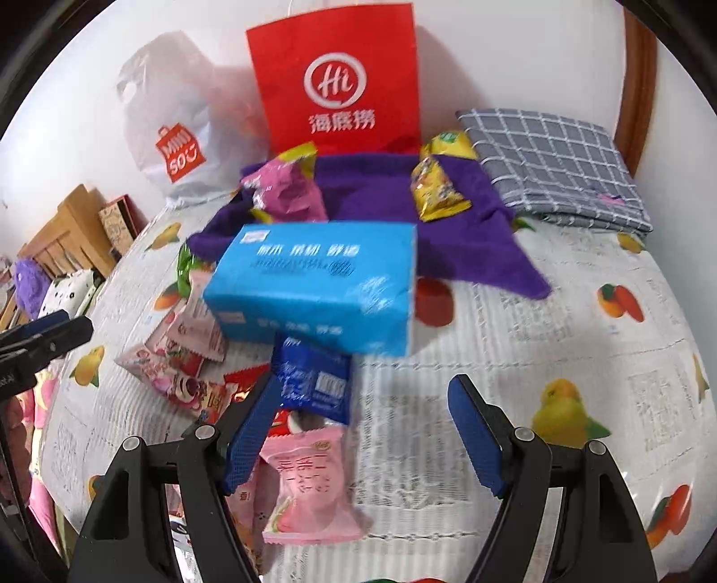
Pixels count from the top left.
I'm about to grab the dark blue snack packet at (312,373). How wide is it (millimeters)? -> approximately 55 millimetres
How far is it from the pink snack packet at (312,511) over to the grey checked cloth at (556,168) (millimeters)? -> approximately 493 millimetres
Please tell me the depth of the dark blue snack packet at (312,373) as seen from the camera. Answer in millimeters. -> approximately 170 millimetres
